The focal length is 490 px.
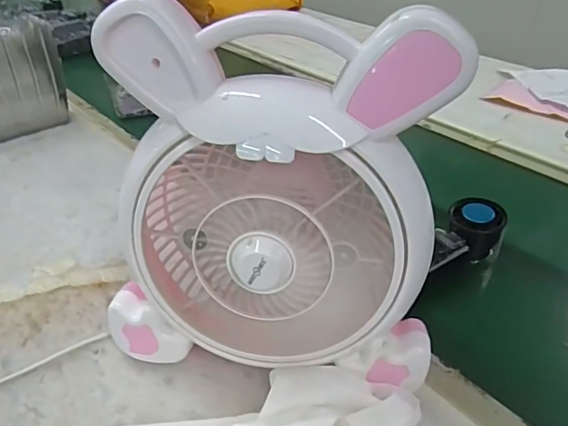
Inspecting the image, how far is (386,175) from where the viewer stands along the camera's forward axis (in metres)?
0.308

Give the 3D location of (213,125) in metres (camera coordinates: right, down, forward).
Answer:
(-0.043, -0.054, 0.300)

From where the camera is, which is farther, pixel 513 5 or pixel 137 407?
pixel 513 5

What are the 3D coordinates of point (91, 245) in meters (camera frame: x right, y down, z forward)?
(-0.200, 0.034, 0.505)

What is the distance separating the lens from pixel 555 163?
0.737m

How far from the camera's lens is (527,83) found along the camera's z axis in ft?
3.354

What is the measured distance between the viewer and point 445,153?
0.842 meters

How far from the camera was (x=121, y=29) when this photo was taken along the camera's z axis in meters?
0.292

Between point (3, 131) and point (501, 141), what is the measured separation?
0.769 meters

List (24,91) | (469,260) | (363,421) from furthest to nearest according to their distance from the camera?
(24,91) > (469,260) > (363,421)

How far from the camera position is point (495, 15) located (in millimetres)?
1988

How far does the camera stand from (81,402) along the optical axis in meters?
0.371

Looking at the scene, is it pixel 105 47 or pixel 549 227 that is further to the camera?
pixel 549 227

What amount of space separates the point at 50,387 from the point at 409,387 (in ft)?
0.907

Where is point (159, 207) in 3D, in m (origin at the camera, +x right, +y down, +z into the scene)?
(-0.105, -0.005, 0.408)

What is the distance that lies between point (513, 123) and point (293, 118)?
700mm

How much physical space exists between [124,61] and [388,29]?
15.9cm

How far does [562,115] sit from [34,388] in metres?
0.925

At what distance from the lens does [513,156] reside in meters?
0.780

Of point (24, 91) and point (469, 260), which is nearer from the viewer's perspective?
point (469, 260)

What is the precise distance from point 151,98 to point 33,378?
0.795ft

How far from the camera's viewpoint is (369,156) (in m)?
0.300

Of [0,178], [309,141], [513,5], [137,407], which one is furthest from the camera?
[513,5]
